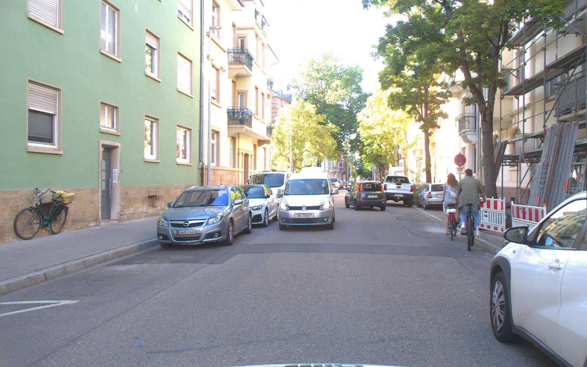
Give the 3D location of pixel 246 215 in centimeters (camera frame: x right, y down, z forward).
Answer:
(-146, 94, 1400)

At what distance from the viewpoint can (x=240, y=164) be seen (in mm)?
31755

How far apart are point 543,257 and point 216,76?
24.8 meters

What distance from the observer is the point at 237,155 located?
3128 centimetres

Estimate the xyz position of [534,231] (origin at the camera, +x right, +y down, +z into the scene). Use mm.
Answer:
(2085, 432, 4349)

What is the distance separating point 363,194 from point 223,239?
14662mm

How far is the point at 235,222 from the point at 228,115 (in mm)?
17474

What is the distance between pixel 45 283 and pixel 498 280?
6.86 metres

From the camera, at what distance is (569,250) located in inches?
152

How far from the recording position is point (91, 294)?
7.03 meters

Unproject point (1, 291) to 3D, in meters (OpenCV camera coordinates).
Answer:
(-4.29, 1.54, 7.14)

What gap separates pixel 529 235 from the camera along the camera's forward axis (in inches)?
167

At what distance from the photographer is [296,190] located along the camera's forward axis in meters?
17.9

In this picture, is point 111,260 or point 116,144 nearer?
point 111,260

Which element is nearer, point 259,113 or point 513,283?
point 513,283

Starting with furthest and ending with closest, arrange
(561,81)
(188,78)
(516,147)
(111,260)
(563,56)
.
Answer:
(188,78) → (516,147) → (561,81) → (563,56) → (111,260)

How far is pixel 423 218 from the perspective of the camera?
20.9 m

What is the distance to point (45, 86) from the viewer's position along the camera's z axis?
12.2m

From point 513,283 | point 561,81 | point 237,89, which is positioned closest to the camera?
point 513,283

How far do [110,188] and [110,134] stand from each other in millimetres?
1667

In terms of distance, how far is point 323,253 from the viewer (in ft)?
33.9

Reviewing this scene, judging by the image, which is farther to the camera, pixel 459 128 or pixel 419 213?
pixel 459 128

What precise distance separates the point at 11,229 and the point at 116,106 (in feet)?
19.1
